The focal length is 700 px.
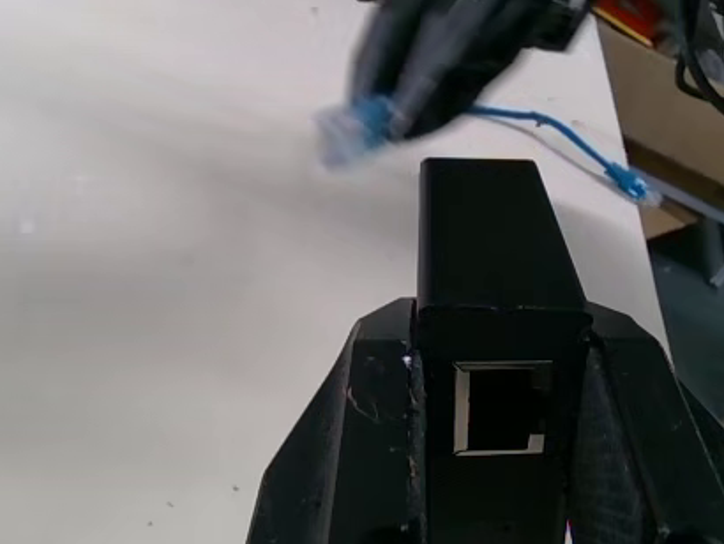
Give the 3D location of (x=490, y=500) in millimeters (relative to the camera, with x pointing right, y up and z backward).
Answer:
(16, -29, -86)

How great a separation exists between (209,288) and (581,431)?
0.669 feet

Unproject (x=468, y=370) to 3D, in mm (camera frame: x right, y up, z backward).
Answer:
(12, -11, -80)

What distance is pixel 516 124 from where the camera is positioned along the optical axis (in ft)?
1.435

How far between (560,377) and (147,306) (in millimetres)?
198

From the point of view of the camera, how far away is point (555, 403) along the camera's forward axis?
0.081 m

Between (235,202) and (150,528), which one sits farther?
(235,202)

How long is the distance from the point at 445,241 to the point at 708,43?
0.277 meters

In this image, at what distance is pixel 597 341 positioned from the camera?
7.8 cm

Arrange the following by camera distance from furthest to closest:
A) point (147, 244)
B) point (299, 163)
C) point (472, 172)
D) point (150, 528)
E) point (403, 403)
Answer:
1. point (299, 163)
2. point (147, 244)
3. point (150, 528)
4. point (472, 172)
5. point (403, 403)

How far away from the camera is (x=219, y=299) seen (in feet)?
0.866

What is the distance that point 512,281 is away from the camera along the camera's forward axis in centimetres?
8.3

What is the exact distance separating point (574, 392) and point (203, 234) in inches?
8.82

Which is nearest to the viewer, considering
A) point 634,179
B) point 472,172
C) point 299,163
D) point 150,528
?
point 472,172

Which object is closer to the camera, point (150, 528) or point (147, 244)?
point (150, 528)

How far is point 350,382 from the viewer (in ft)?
0.239

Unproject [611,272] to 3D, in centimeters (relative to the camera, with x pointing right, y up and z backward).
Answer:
(13.2, 0.0, -35.9)

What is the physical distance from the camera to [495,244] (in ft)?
0.302

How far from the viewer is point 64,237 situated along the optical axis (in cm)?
26.2

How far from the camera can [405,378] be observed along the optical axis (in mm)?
73

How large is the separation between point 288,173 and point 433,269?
0.250 meters
